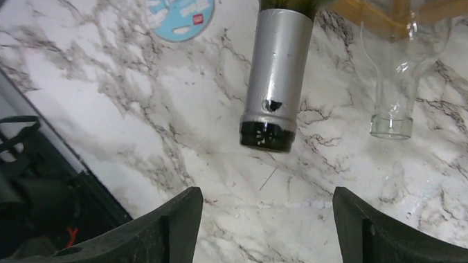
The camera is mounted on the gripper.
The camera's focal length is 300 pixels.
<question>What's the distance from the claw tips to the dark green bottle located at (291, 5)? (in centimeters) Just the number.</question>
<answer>9.2</answer>
